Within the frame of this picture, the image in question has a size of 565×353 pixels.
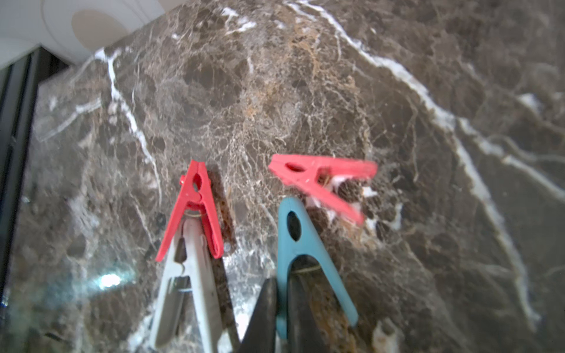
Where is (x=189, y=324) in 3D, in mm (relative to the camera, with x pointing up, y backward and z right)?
(-75, -107, -49)

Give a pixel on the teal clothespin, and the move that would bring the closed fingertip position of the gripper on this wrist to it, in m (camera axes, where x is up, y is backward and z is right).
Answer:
(305, 244), offset (0.020, 0.002, 0.011)

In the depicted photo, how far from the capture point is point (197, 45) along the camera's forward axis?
0.178 meters

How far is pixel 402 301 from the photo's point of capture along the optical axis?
3.53 inches

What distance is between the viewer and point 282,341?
9.1 cm

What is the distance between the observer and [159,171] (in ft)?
0.471

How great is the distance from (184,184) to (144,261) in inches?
2.23

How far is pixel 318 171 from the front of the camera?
105mm

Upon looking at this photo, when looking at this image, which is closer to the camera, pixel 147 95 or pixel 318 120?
pixel 318 120

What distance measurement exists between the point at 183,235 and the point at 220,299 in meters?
0.038

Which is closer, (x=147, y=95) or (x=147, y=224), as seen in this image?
(x=147, y=224)

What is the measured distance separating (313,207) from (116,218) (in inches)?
5.40

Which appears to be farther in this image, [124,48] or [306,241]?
[124,48]

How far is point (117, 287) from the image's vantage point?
0.123 m

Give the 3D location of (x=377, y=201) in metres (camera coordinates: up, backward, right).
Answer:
(-0.013, -0.105, 0.051)

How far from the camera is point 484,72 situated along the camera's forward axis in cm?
11.3

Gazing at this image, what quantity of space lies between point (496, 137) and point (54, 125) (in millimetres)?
340

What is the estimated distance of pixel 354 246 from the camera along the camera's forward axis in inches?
3.97
